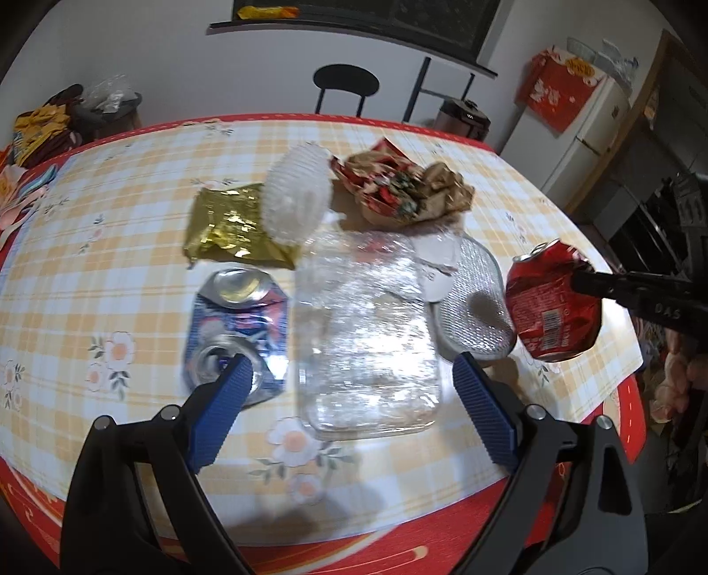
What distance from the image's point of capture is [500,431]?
0.066 metres

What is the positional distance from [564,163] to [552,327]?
64.25 inches

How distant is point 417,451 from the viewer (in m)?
0.183

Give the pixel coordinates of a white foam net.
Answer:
(297,199)

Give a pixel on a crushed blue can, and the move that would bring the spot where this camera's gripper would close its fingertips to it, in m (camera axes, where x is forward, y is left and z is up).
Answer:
(239, 327), offset (0.073, 0.092, -0.001)

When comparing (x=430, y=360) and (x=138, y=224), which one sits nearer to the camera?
(x=430, y=360)

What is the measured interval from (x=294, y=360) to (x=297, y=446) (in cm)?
7.0

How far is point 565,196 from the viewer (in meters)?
1.425

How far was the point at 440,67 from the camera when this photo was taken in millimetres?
1083

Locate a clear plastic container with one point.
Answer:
(367, 336)

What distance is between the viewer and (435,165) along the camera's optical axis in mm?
265

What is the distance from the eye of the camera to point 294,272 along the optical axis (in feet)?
0.839

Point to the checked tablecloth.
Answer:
(111, 221)

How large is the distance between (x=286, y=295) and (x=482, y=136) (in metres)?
1.351

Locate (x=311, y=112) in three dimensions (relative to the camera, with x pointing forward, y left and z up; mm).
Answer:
(1145, 210, 846)

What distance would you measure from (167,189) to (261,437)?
1.054 ft

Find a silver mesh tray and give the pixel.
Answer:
(478, 301)

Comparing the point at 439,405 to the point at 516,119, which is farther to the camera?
the point at 516,119

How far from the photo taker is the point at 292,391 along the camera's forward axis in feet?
0.636

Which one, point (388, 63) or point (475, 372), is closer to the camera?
point (475, 372)

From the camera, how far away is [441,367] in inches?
9.06

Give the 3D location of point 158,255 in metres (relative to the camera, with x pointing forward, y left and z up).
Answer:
(0.230, 0.205, 0.029)

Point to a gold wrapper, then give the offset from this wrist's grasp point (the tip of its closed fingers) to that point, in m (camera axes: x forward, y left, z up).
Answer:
(226, 230), offset (0.113, 0.125, 0.087)
